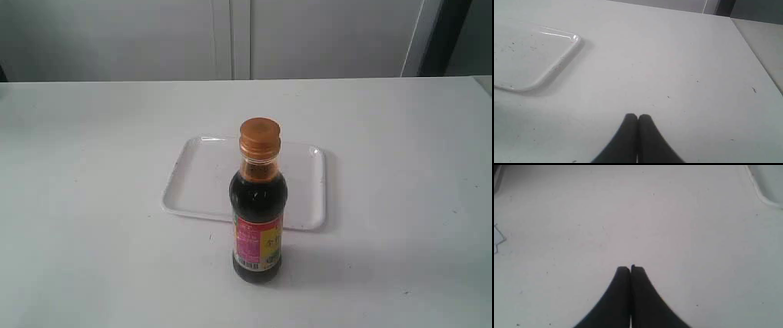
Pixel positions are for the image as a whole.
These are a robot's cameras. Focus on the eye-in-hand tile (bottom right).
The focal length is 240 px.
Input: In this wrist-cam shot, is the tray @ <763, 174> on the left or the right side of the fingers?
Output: right
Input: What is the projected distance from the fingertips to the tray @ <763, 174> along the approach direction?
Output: 31.1 centimeters
